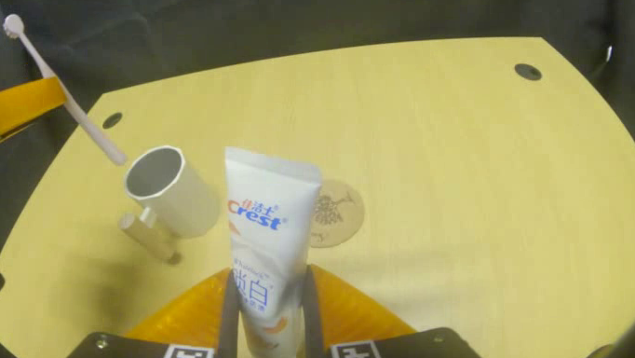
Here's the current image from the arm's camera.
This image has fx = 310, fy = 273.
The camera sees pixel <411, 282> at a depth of 27 cm.
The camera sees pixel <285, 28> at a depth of 56 cm.
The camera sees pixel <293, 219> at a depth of 10 cm.
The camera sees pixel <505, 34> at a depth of 50 cm.
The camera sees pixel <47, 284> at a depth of 28 cm.
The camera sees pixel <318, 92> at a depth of 48 cm.
